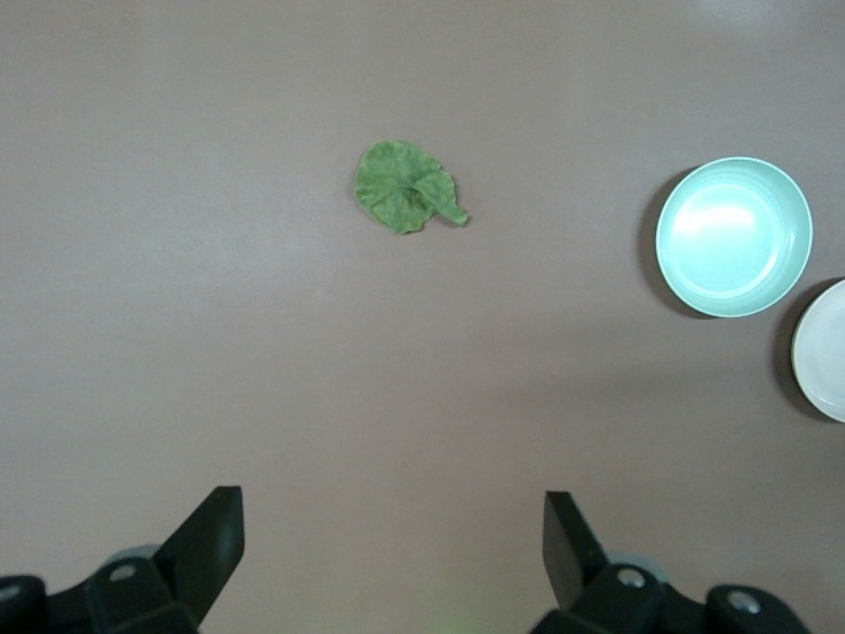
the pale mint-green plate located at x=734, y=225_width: 8 in
